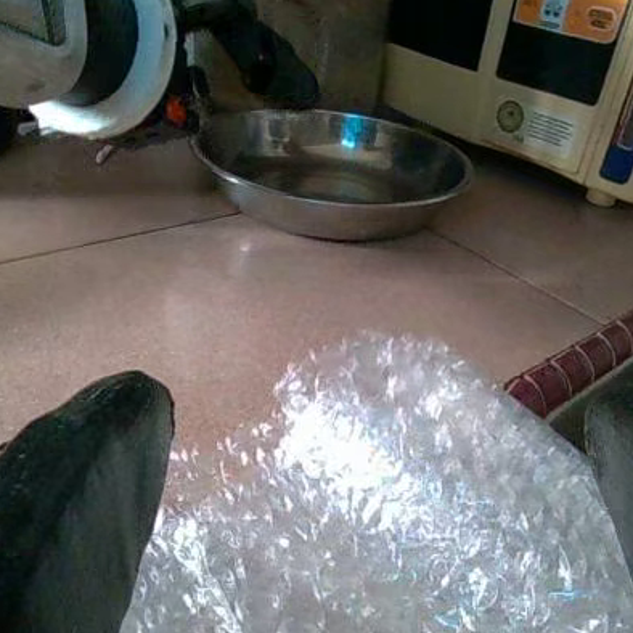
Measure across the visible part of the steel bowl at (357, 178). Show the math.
True span ≈ 14.7 cm
Edges: (203, 159), (462, 192)
Span in the image = sqrt((462 - 203)^2 + (192 - 159)^2) = 261 px
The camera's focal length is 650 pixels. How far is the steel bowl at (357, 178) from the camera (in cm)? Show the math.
Depth = focal length * true span / span in the image = 650 * 14.7 / 261 = 36.6 cm
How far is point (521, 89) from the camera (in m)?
0.401
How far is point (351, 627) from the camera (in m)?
0.127
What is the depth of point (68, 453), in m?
0.070
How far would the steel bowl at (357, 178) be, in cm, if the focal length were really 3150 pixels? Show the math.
Depth = focal length * true span / span in the image = 3150 * 14.7 / 261 = 177.4 cm
